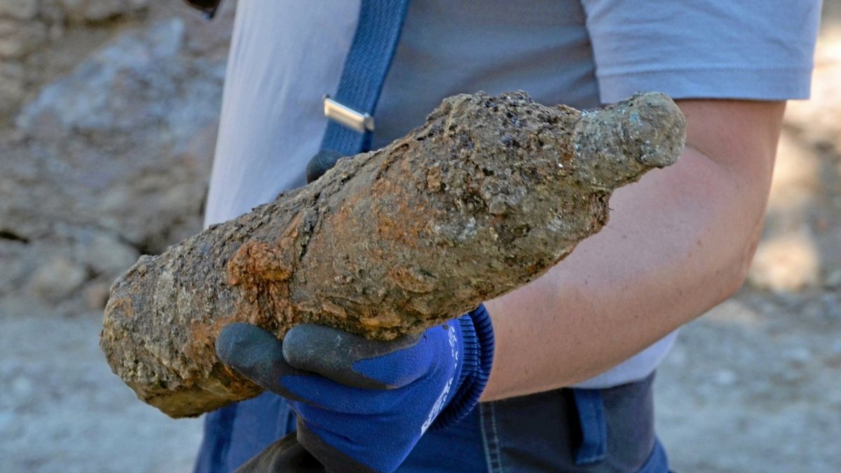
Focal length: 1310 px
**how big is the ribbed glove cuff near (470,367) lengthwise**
8.1 cm

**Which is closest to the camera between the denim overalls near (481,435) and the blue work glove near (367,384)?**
the blue work glove

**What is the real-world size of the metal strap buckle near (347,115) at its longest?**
3.9 cm

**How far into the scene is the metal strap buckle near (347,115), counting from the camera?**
94.5 cm

